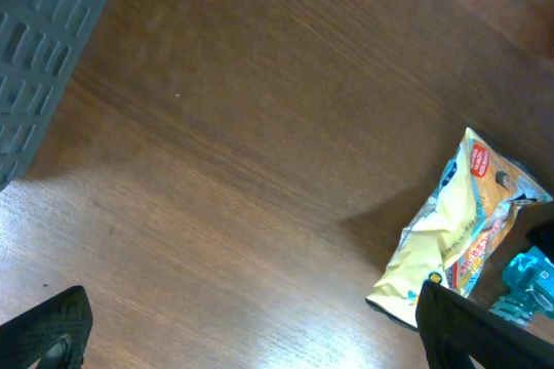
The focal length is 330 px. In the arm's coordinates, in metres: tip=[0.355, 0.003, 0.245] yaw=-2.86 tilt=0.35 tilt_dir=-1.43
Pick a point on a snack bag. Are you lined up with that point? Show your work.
Snack bag: at (461, 231)
Where the gripper would land: (242, 190)
Error right in the picture ≈ 0.210 m
Error up in the picture ≈ -0.033 m
Picture right, in the arm's axes = (cos(yaw), sin(yaw)) = (cos(-2.86), sin(-2.86)) = (-0.961, -0.278)
Picture up, in the arm's axes = (-sin(yaw), cos(yaw)) = (0.278, -0.961)
Move = error right × picture right + error up × picture up = 0.210 × (-0.961, -0.278) + (-0.033) × (0.278, -0.961) = (-0.211, -0.027) m
Goal = tip + move = (0.355, 0.003) + (-0.211, -0.027) = (0.144, -0.024) m
Distance to move = √((-0.211)² + (-0.027)²) = 0.213 m
Lined up (within 0.02 m)? 0.213 ≥ 0.02, so no
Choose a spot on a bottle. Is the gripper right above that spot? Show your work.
Bottle: at (537, 287)
Where the gripper would land: (242, 190)
Error right in the picture ≈ 0.302 m
Error up in the picture ≈ -0.094 m
Picture right, in the arm's axes = (cos(yaw), sin(yaw)) = (cos(-2.86), sin(-2.86)) = (-0.961, -0.278)
Picture up, in the arm's axes = (-sin(yaw), cos(yaw)) = (0.278, -0.961)
Move = error right × picture right + error up × picture up = 0.302 × (-0.961, -0.278) + (-0.094) × (0.278, -0.961) = (-0.316, 0.006) m
Goal = tip + move = (0.355, 0.003) + (-0.316, 0.006) = (0.039, 0.009) m
Distance to move = √((-0.316)² + 0.006²) = 0.316 m
Lined up (within 0.02 m)? 0.316 ≥ 0.02, so no
